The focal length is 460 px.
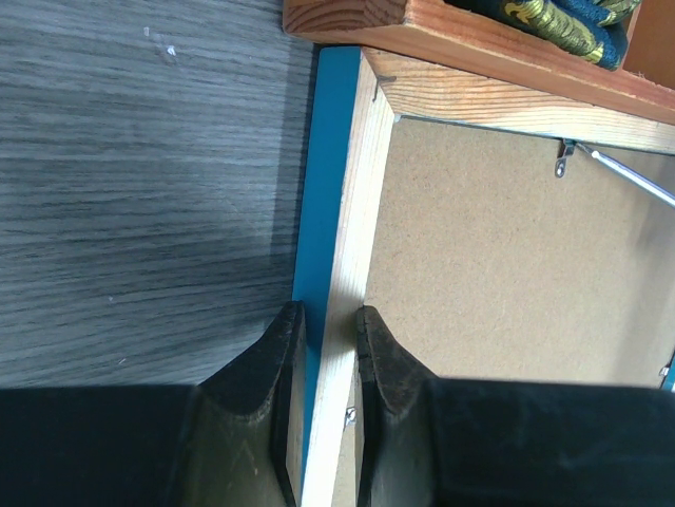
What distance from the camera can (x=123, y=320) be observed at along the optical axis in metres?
0.12

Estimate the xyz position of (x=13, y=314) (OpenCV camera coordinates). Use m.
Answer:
(-0.075, 0.014, 0.104)

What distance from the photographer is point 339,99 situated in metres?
0.12

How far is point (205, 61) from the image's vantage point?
11.1 cm

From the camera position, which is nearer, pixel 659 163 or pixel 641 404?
pixel 641 404

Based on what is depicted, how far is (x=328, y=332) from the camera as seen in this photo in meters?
0.14

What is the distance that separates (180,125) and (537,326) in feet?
0.67

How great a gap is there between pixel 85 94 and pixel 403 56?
79mm

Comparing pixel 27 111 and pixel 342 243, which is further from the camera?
pixel 342 243

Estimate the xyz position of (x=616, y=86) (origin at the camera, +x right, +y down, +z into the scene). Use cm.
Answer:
(8.5, -5.1, 13.8)

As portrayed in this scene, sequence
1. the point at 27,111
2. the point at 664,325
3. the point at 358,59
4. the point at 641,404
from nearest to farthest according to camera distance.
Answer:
the point at 641,404, the point at 27,111, the point at 358,59, the point at 664,325

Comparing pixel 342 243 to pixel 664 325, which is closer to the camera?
pixel 342 243

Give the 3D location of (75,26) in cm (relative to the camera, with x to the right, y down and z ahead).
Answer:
(-5.5, -4.7, 9.4)

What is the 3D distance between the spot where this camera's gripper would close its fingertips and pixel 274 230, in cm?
3.2

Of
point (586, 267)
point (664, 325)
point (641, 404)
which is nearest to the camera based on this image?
point (641, 404)

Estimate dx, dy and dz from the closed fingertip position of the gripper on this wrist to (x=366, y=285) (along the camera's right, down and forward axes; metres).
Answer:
(0.014, -0.008, 0.007)

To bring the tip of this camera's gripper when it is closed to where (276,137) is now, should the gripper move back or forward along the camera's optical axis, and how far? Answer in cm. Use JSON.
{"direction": "back", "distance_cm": 2.1}

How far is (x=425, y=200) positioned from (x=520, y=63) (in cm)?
5.7

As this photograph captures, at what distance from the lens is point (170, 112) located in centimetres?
11.0

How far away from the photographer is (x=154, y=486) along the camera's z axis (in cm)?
3.1

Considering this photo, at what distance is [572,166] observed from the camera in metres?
0.21

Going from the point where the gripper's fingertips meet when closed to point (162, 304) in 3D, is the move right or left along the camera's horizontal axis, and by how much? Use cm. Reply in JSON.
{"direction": "left", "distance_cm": 4.4}

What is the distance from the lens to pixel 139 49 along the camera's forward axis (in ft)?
0.33

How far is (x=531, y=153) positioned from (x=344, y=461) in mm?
145

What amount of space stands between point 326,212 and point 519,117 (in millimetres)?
82

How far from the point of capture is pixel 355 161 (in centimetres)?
12.8
